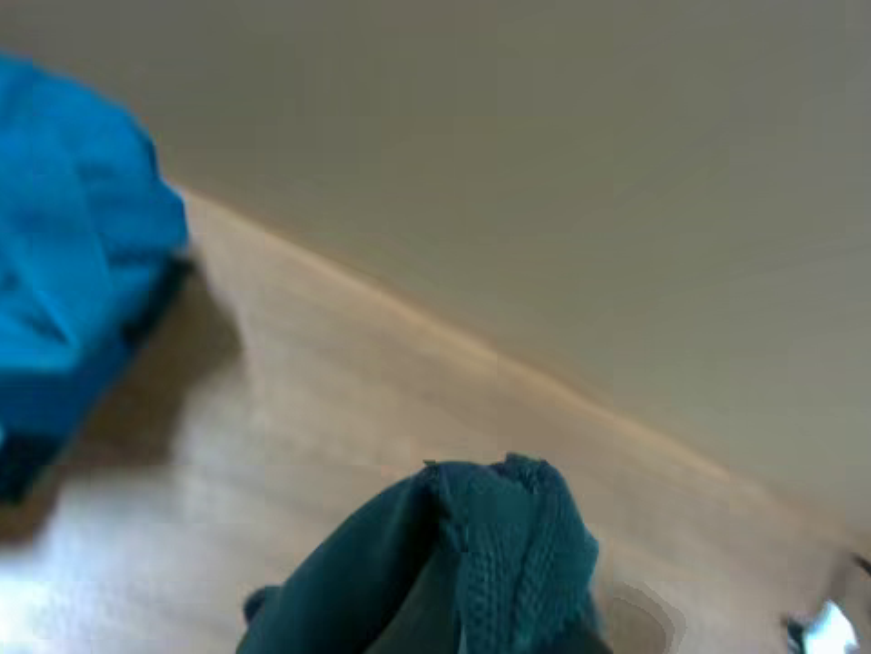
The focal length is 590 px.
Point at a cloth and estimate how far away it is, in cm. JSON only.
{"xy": [51, 226], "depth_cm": 34.5}
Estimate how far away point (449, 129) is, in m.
0.449
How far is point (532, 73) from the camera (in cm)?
39.9
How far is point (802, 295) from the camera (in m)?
0.471
